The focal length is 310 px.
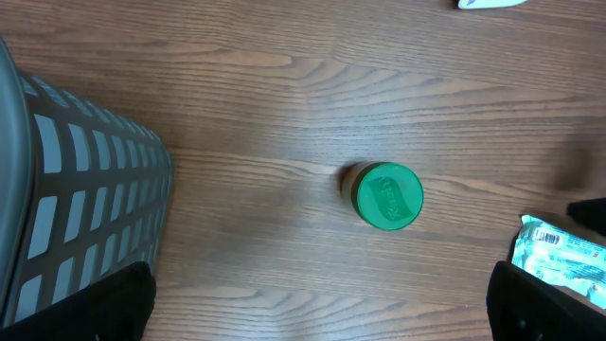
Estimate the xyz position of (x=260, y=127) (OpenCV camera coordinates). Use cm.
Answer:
(-5.1, -5.2, 36.7)

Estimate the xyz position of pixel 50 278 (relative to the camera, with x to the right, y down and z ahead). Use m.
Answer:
(-0.117, 0.049, 0.141)

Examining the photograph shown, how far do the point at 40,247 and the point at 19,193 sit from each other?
0.163 feet

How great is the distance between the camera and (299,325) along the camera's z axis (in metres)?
0.380

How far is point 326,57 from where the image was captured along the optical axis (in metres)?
0.367

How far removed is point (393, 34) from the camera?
37.1 centimetres

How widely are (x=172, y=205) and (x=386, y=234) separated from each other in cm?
26.2

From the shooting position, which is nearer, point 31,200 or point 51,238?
point 31,200

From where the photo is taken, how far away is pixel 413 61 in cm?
37.3

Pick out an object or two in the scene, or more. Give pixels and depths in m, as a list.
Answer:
- green-lidded jar (387, 196): 0.293 m

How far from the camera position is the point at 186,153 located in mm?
363

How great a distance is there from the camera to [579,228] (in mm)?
394

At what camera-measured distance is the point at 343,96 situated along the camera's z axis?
37.0 centimetres

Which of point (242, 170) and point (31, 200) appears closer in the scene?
point (31, 200)

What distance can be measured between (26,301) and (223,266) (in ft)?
0.831

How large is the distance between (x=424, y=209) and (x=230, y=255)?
0.245 metres

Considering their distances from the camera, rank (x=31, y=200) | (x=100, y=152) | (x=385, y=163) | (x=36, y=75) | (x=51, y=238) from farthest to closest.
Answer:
(x=36, y=75)
(x=385, y=163)
(x=100, y=152)
(x=51, y=238)
(x=31, y=200)

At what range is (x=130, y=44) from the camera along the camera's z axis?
35.4 centimetres
